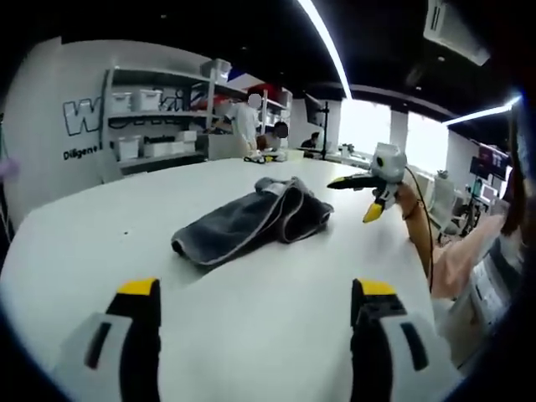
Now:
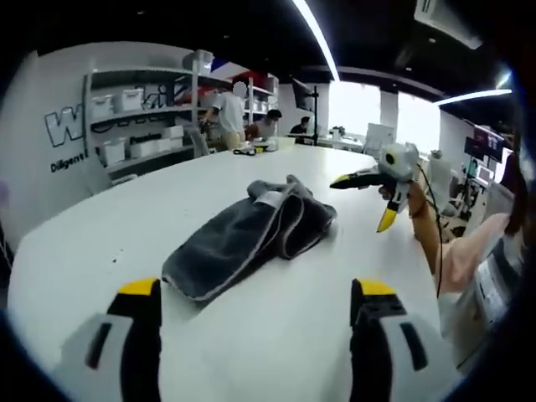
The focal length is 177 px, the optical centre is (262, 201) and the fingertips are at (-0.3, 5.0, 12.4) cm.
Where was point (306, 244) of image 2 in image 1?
[304, 232]
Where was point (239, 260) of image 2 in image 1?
[242, 237]
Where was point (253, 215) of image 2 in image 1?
[258, 201]
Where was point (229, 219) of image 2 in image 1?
[235, 207]
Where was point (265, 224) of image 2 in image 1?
[268, 208]
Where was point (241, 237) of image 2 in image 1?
[245, 219]
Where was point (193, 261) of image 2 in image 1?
[200, 234]
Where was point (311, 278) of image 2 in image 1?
[308, 263]
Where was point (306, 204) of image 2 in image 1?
[306, 197]
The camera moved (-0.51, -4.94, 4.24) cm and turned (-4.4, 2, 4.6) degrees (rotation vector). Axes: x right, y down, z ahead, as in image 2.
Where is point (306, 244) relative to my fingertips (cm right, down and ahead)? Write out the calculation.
Same point in image 1: (304, 232)
Lens distortion: small
With the camera's turn undone = (304, 232) rotated by (4.4, -2, -4.6) degrees = (299, 215)
Disparity in y = 215 - 244 = -29 px
Pixels from centre = 215 - 201 = 14 px
Depth = (focal length × move down - pixels from centre × move ahead) / disparity = (177 × (-4.94) - 14 × 4.24) / (-29) = (-874.38 - 59.36) / (-29) = -933.74 / (-29) = 32.2 cm
Right of the camera ≈ 8.4 cm
Down from the camera ≈ 8.2 cm
From the fingertips = (right, down, depth) - fingertips = (8.4, 8.2, 32.2) - (-0.3, 5.0, 12.4) = (8.7, 3.2, 19.8) cm
Would closing now pinch that exact spot? no
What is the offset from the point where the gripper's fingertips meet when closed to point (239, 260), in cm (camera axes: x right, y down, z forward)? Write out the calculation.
Same point in image 1: (242, 237)
Lens distortion: too large to triangulate
Depth ≈ 25.5 cm
Right of the camera ≈ -3.5 cm
Down from the camera ≈ 9.0 cm
From the fingertips = (right, down, depth) - fingertips = (-3.5, 9.0, 25.5) - (-0.3, 5.0, 12.4) = (-3.2, 4.0, 13.1) cm
Would closing now pinch that exact spot? no
